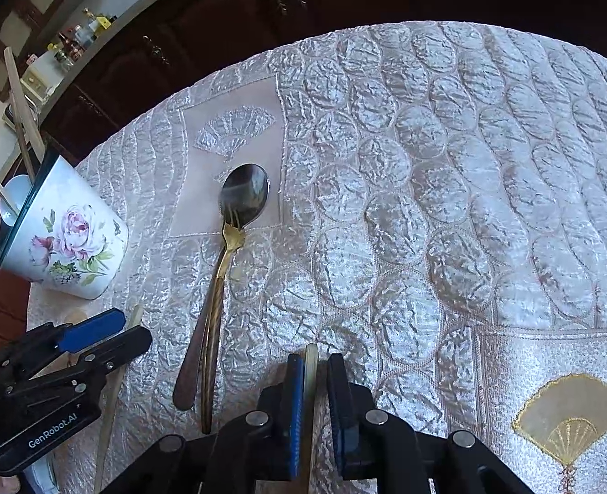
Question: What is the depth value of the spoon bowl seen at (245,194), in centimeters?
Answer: About 18 centimeters.

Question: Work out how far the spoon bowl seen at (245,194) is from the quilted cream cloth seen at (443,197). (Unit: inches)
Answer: About 5 inches.

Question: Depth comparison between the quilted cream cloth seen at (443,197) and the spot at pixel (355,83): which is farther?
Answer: The spot at pixel (355,83).

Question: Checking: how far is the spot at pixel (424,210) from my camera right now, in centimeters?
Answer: About 14 centimeters.

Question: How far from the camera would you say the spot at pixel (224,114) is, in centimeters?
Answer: About 22 centimeters.

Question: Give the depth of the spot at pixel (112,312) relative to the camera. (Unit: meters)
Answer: About 0.18 meters.

